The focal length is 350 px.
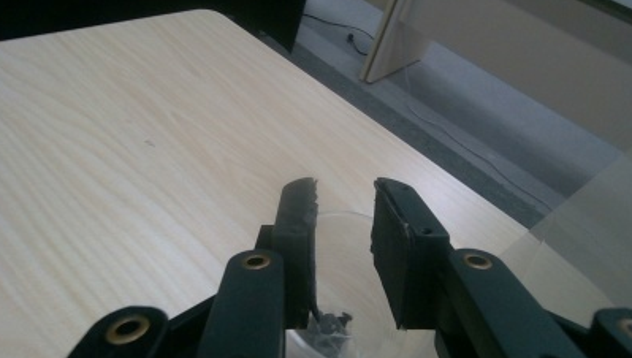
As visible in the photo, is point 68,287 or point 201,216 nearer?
point 68,287

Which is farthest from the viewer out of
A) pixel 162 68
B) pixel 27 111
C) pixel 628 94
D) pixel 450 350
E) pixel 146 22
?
pixel 628 94

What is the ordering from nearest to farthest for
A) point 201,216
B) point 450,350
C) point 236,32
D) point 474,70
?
1. point 450,350
2. point 201,216
3. point 236,32
4. point 474,70

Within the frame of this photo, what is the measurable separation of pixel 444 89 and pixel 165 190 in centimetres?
174.7

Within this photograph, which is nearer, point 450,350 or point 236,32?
point 450,350

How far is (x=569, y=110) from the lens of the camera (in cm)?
118.8

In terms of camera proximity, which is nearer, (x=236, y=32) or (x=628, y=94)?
(x=236, y=32)

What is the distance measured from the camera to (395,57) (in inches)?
64.22

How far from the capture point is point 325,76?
158.8 centimetres

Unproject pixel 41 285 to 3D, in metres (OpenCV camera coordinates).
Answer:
(-0.157, 0.061, 0.194)

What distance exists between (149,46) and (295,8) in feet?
3.51

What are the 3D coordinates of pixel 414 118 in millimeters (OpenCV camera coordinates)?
(437, -272, 1537)

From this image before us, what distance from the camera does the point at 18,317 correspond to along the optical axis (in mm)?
182

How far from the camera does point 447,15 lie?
126.2cm

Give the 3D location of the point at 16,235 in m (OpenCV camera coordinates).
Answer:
(-0.185, 0.035, 0.209)

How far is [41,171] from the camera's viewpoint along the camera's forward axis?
9.52 inches

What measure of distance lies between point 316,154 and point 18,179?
0.22 m

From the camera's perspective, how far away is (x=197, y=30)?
1.356 ft

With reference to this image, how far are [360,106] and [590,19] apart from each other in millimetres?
796

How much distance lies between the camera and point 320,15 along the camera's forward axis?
1.93 m

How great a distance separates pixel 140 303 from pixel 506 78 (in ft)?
4.57

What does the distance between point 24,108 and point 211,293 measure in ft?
0.73

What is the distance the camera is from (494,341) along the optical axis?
5.0 centimetres
